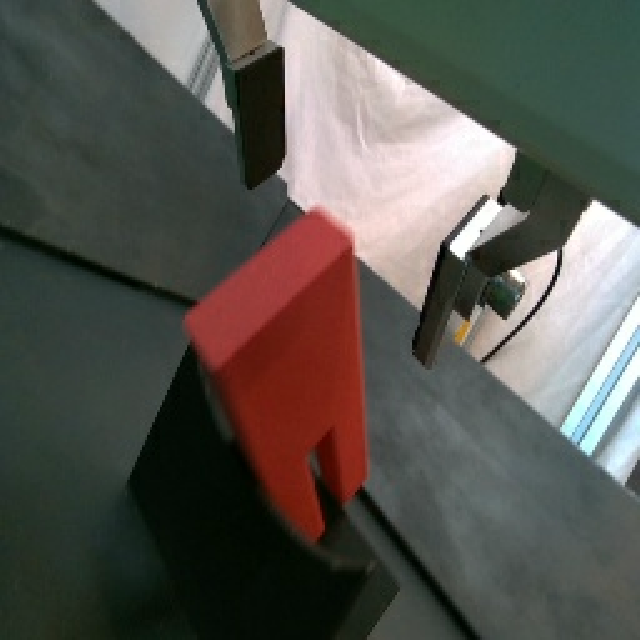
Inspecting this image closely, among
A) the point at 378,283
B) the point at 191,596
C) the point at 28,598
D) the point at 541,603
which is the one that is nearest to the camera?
the point at 28,598

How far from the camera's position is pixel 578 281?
20.20 inches

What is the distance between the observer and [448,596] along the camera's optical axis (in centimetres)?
32.5

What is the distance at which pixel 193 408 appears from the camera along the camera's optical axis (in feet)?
0.629

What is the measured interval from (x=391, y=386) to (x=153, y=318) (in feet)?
0.846

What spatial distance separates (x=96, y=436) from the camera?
21.9 centimetres

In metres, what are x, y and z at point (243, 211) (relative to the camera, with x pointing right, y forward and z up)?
(-0.097, 0.554, 0.118)

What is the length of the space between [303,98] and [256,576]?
80.4 centimetres

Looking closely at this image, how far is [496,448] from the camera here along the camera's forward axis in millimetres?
401

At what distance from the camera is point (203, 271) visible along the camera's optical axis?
1.571 ft

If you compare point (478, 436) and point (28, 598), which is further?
point (478, 436)

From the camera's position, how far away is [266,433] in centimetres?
15.7

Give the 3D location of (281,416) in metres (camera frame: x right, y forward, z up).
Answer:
(-0.013, 0.160, -0.029)

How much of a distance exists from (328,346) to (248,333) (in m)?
0.043

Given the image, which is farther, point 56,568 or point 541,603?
point 541,603

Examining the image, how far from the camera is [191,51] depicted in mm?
971

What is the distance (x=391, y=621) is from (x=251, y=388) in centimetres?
20.0

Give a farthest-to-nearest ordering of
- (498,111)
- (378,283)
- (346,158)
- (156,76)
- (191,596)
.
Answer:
(346,158) > (378,283) > (156,76) > (191,596) > (498,111)

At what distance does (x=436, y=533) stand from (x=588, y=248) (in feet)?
1.222

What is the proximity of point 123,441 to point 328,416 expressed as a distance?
129 millimetres

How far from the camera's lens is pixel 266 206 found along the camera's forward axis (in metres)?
0.600

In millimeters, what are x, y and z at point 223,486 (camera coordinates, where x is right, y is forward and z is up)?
(-40, 175, -55)

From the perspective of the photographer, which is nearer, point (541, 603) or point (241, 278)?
point (241, 278)
